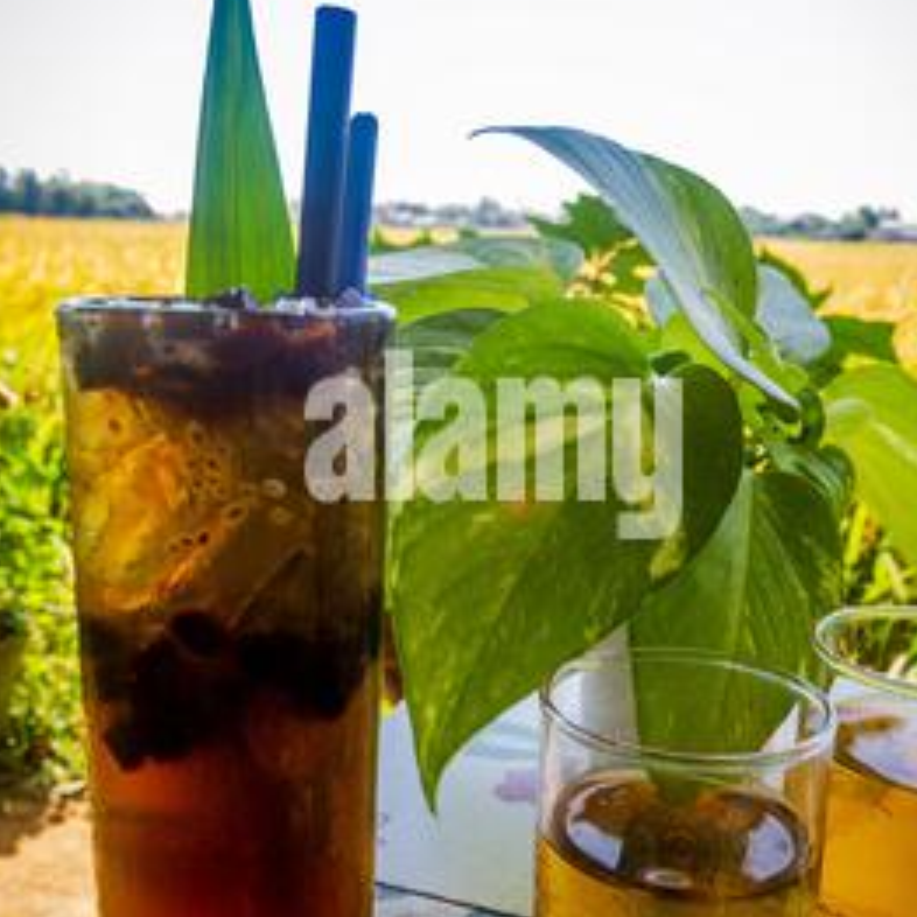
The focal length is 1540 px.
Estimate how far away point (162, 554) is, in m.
0.263
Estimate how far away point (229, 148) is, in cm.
28.4
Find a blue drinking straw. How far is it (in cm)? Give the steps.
Location: (327, 152)
Edge pixels: (316, 295), (334, 8)
Span in pixels = √((334 − 316)² + (295 − 8)²) = 288 px
Actual span ≈ 5.1 cm
Depth = focal length × actual span / span in pixels = 1540 × 5.1 / 288 = 27.3 cm
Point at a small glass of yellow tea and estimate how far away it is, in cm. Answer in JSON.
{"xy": [673, 901], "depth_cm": 28.1}
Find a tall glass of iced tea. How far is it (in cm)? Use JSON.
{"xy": [229, 726], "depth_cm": 26.7}
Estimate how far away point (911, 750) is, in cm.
33.4
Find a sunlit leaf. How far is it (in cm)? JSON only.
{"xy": [236, 159], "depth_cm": 28.4}
